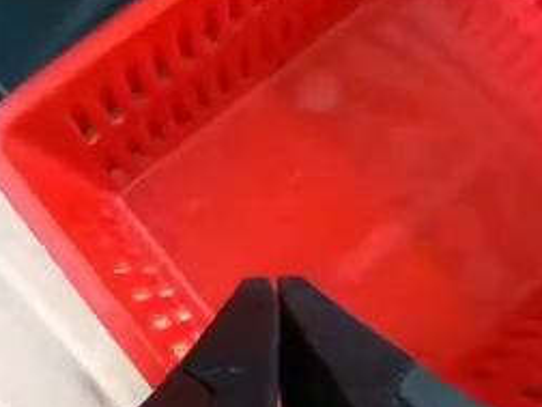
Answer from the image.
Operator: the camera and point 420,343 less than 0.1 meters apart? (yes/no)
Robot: no
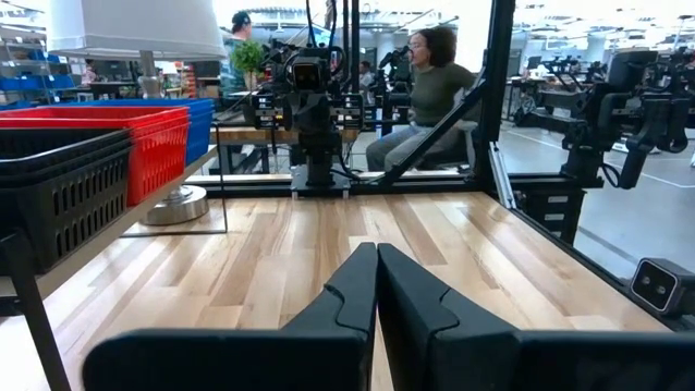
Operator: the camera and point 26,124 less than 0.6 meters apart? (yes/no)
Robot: yes
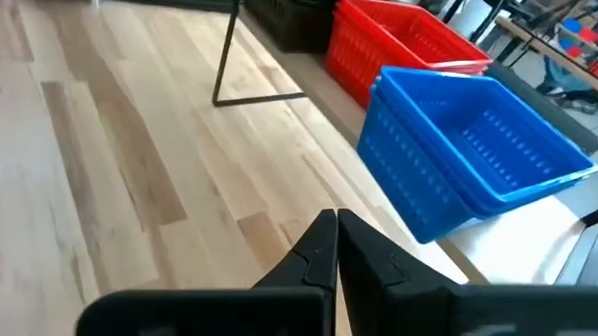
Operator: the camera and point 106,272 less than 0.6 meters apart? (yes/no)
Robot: yes
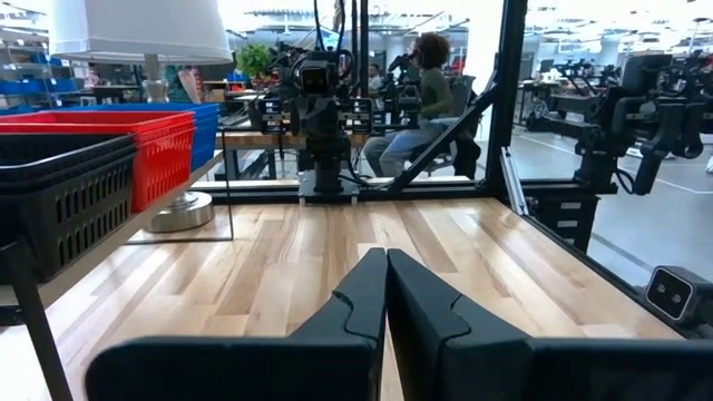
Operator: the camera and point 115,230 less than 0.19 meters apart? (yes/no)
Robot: no
